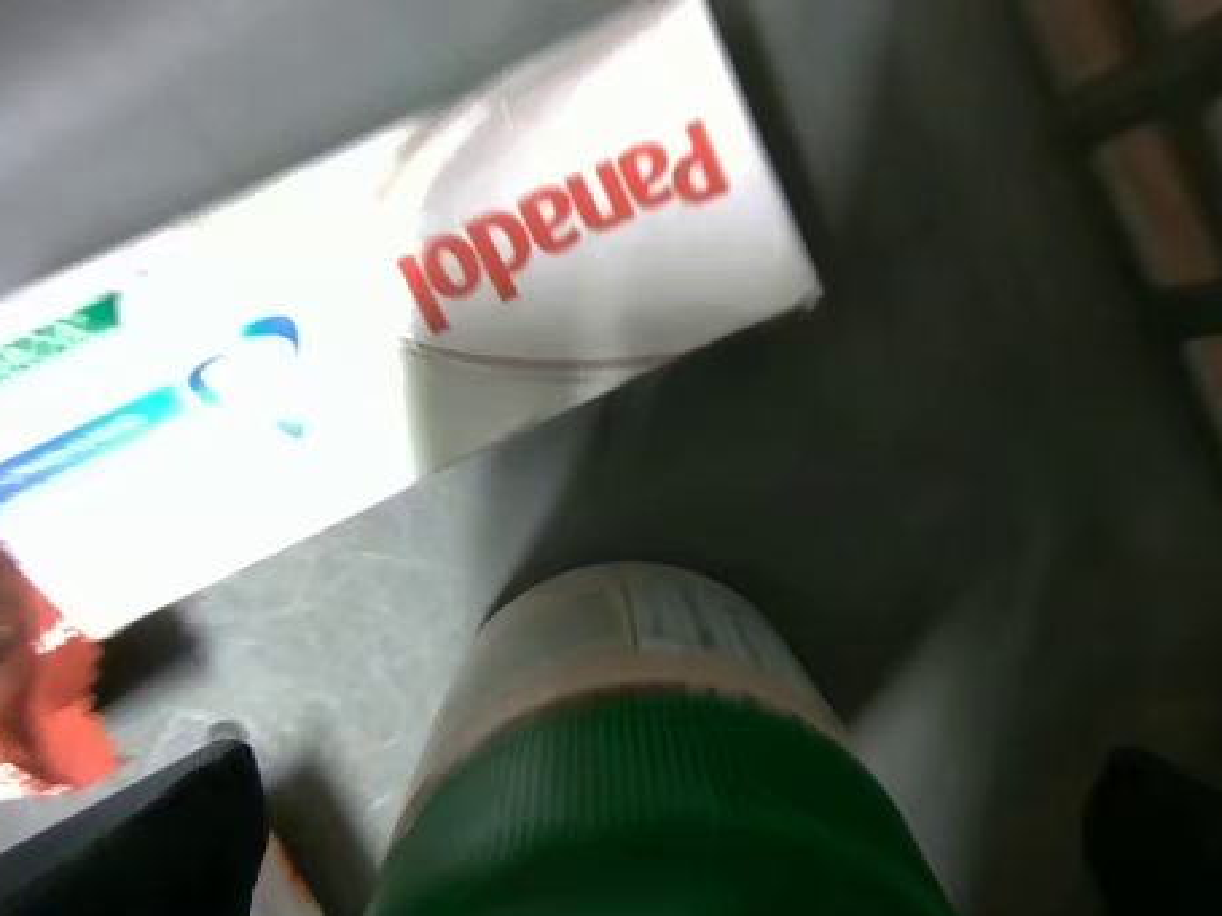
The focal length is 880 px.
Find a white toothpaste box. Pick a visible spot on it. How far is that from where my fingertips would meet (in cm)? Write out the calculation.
Where the fingertips would meet: at (660, 792), depth ≈ 9.5 cm
White toothpaste box: at (194, 398), depth ≈ 11.9 cm
Forward = object depth − fingertip depth = 11.9 − 9.5 = 2.4 cm
Right of the fingertips ≈ -6.4 cm
Down from the fingertips ≈ -4.5 cm
Total distance = √(forward² + right² + down²) = √(2.4² + (-6.4)² + (-4.5)²) = 8.2 cm
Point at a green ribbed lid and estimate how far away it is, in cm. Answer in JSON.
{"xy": [659, 831], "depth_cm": 7.6}
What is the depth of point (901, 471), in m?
0.16
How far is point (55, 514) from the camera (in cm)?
12.0
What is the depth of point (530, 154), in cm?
11.8
